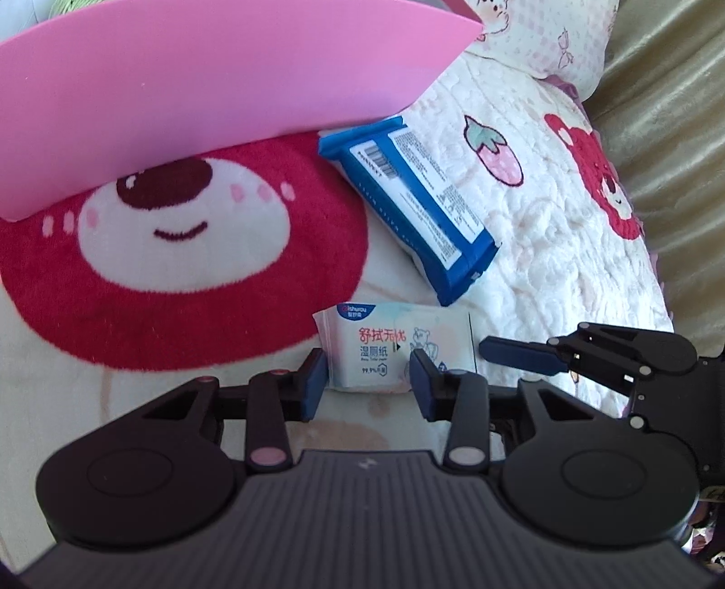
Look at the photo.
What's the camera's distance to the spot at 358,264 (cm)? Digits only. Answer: 18.8
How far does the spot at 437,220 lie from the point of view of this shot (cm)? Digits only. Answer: 20.3
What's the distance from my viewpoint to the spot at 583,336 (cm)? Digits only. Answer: 17.7
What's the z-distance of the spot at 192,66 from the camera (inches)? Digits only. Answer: 4.0
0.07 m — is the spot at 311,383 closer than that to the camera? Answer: No
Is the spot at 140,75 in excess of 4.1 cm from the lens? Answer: Yes
